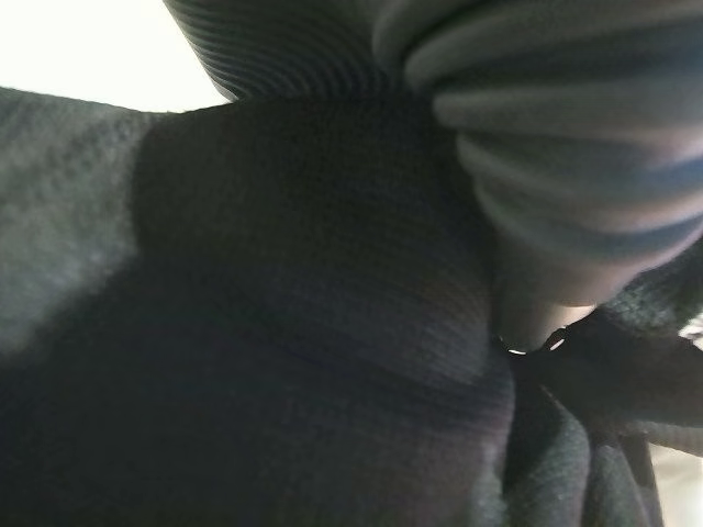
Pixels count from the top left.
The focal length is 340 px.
Tell me the distance between the camera and pixel <241, 158>.
Answer: approx. 2.7 inches
What is the distance between the camera and pixel <177, 18>?
Answer: approx. 2.7 inches
What distance is there between pixel <189, 336> and pixel <241, 158>?
Answer: approx. 1.4 inches
In this picture, how far from the camera is pixel <189, 336>?
Answer: approx. 2.3 inches
how about pixel <369, 276>, is it farther than 1 inch from the camera
Yes or no?
Answer: yes
Pixel <205, 194> to pixel <369, 276>, how far?
Answer: approx. 1.4 inches
